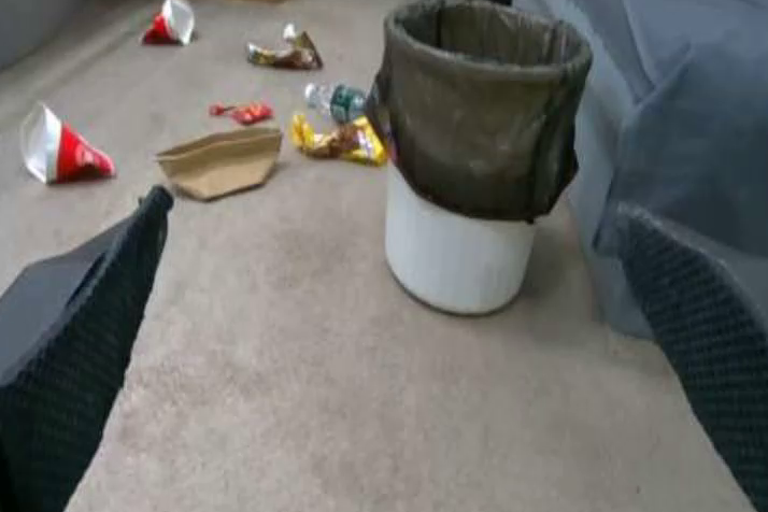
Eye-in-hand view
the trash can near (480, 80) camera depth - 53.8 centimeters
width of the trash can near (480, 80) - 22.7 centimeters
